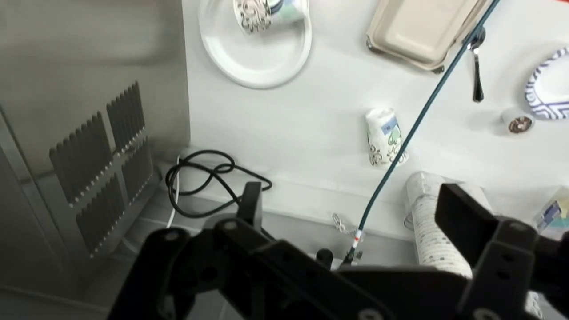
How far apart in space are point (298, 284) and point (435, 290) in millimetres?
38

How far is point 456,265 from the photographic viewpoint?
59.7 centimetres

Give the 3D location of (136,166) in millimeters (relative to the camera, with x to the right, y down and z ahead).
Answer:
(-274, 10, 596)

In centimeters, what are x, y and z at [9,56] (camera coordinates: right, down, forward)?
(-25.8, -9.7, 30.3)

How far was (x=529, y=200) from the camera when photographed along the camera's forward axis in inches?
32.40

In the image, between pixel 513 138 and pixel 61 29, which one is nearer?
pixel 61 29

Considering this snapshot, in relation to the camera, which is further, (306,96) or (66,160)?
(306,96)

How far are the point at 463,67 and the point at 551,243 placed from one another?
2.042ft

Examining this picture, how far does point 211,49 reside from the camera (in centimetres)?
67.3

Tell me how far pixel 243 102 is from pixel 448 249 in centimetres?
52.9

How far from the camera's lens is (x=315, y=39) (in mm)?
649

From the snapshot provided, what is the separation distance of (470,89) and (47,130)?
71.9 cm

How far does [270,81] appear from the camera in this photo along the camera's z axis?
0.70 metres

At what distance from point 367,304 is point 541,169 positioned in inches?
35.45

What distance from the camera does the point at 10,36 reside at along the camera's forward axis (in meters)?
0.30

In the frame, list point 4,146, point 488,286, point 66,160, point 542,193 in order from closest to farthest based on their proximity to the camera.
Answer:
point 488,286
point 4,146
point 66,160
point 542,193

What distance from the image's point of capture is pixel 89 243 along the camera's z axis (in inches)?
19.49

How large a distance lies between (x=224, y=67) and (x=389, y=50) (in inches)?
13.26

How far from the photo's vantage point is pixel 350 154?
80.4 centimetres

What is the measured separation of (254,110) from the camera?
0.77m

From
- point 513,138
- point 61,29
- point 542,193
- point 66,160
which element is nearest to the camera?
point 61,29

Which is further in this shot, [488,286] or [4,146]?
[4,146]

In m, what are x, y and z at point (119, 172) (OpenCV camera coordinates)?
(-0.277, 0.018, 0.540)
